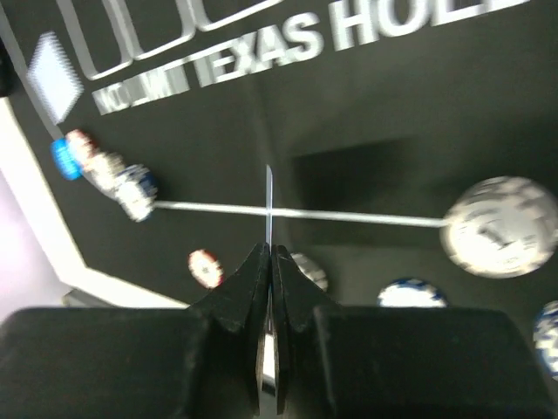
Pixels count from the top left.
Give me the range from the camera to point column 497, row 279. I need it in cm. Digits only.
17.2
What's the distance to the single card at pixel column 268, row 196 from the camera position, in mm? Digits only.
238
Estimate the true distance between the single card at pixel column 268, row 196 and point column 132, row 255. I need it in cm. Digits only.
26.8
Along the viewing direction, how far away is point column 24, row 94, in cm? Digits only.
42.5
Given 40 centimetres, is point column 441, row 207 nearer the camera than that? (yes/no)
Yes.
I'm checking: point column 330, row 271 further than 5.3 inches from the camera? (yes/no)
Yes.
